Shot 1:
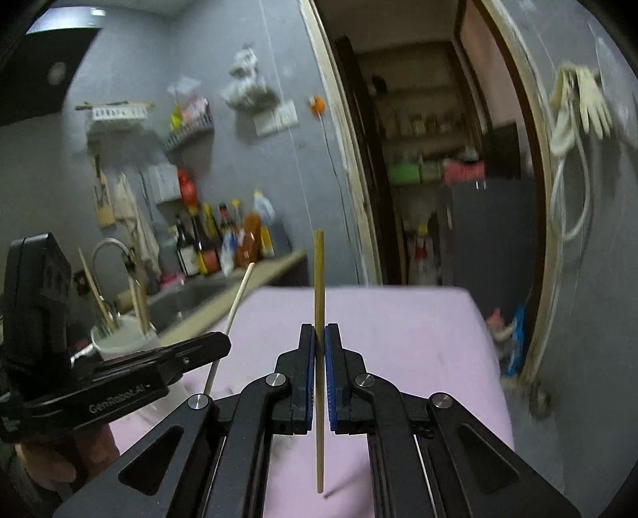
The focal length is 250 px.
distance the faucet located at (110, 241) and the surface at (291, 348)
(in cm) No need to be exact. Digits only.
62
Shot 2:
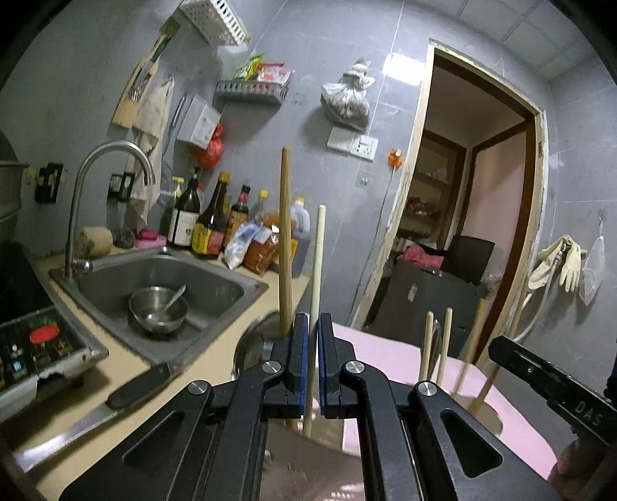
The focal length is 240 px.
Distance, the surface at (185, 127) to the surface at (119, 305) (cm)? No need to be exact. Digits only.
56
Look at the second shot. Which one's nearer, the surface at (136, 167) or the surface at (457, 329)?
surface at (136, 167)
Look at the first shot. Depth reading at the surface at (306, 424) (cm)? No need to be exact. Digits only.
6
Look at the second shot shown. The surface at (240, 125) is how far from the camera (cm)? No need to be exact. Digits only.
79
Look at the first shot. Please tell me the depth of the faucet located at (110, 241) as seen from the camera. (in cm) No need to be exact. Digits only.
53
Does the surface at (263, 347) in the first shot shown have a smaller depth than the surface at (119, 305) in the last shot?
yep
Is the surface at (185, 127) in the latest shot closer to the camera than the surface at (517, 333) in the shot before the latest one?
yep
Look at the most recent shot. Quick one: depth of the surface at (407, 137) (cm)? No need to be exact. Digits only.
74
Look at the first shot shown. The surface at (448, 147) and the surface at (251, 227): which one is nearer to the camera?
surface at (251, 227)
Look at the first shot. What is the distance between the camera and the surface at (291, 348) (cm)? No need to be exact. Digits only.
35
